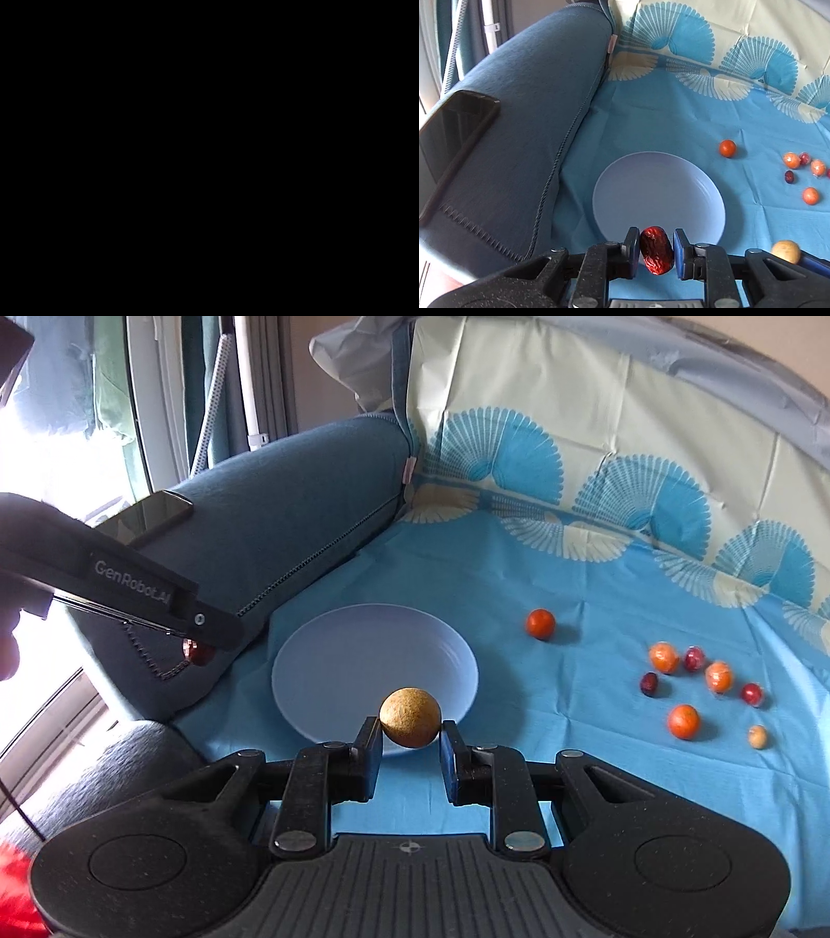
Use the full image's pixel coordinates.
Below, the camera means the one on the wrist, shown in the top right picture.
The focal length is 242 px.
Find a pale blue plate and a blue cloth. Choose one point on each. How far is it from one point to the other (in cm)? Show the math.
Pale blue plate: at (658, 192), depth: about 38.3 cm
Blue cloth: at (762, 121), depth: about 58.8 cm
Offset across the image: about 32.5 cm
Depth offset = 58.8 - 38.3 = 20.5 cm
Straight-line distance = sqrt(offset across the image^2 + depth offset^2) = sqrt(32.5^2 + 20.5^2) = 38.4 cm
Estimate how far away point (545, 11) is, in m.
0.686
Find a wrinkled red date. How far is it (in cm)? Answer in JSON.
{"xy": [656, 254], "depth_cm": 12.9}
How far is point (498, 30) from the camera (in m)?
0.511
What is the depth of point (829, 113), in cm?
69.9
